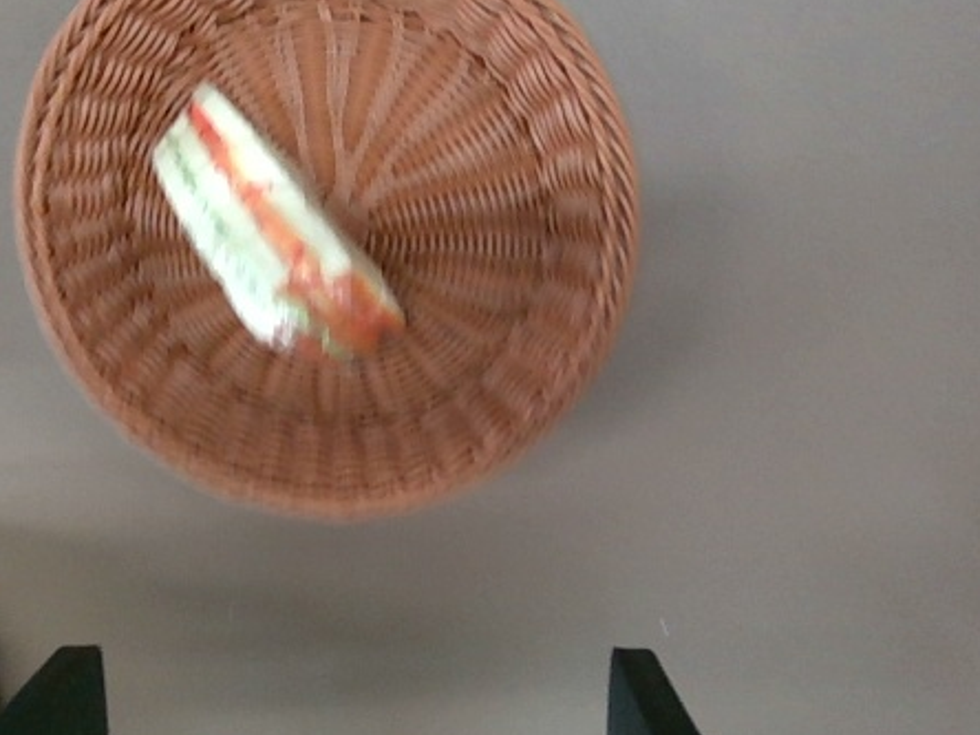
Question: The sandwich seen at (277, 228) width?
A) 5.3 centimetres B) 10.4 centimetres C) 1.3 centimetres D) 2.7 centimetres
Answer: A

